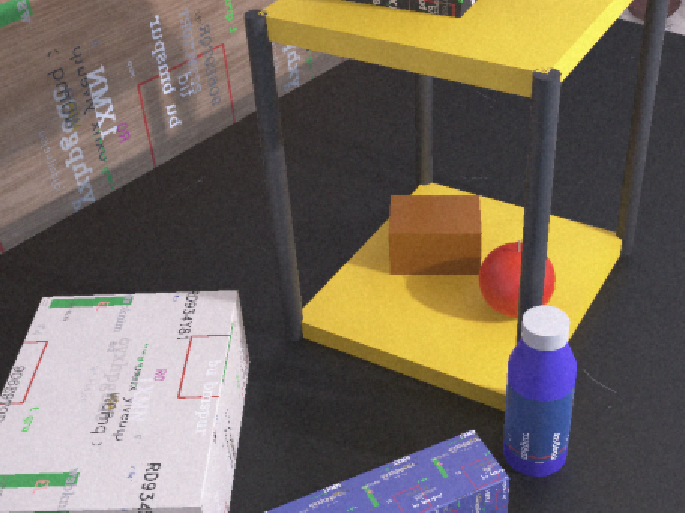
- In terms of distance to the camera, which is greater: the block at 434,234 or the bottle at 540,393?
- The block
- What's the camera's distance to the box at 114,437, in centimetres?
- ~62.4 centimetres
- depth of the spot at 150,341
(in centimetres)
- ~69.6 centimetres
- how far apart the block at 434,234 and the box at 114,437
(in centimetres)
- ~31.9 centimetres
